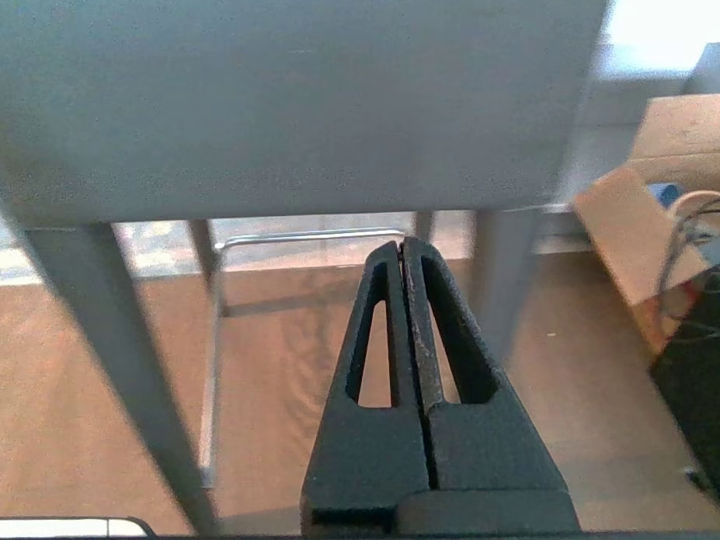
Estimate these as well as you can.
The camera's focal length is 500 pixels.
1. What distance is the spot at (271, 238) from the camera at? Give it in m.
1.107 m, roughly.
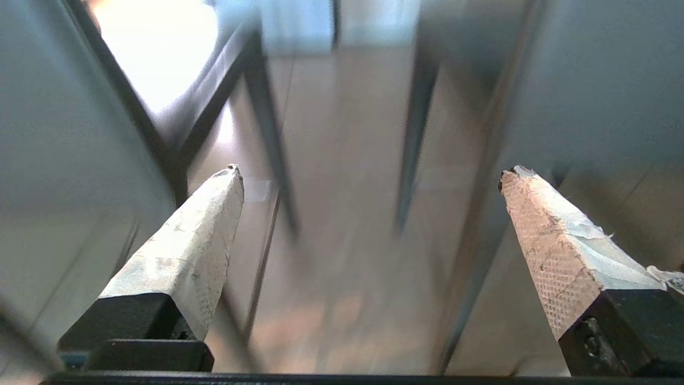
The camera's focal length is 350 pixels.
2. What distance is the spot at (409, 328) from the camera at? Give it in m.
0.764 m, roughly.
